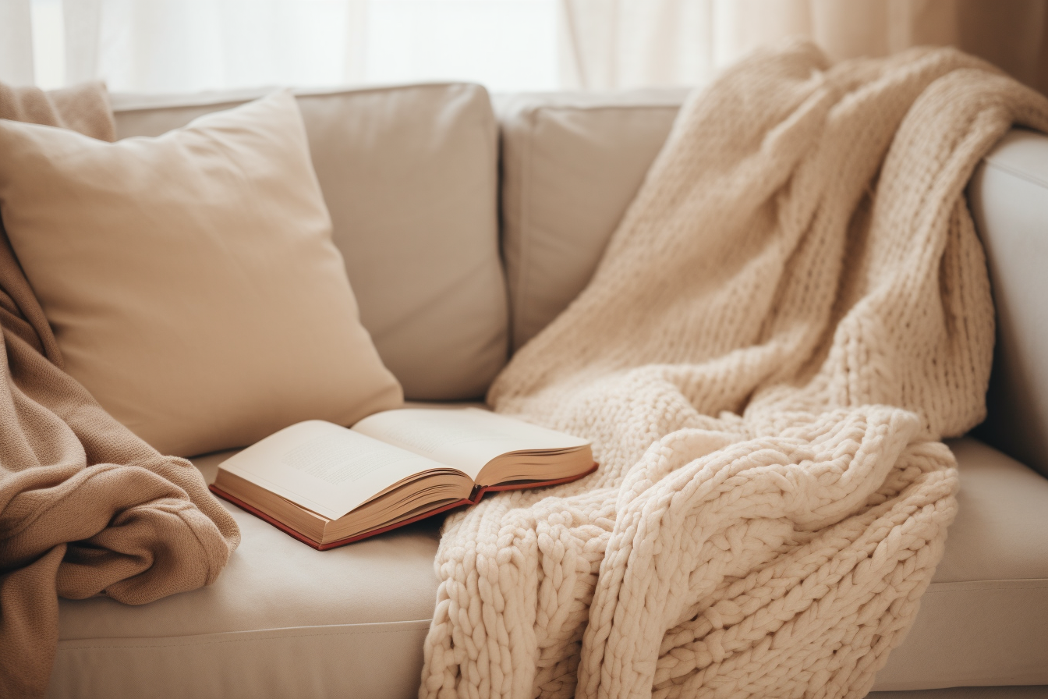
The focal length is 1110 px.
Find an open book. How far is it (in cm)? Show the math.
Pixel: (393, 470)
Edges: (214, 490), (588, 445)
Span in pixels = √((588 - 214)² + (490 - 445)²) = 377 px
Actual span ≈ 28.0 cm
Depth = focal length × actual span / span in pixels = 1110 × 28.0 / 377 = 82.4 cm
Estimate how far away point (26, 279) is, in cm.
85.5
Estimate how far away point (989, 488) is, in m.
0.845
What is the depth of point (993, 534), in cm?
79.2
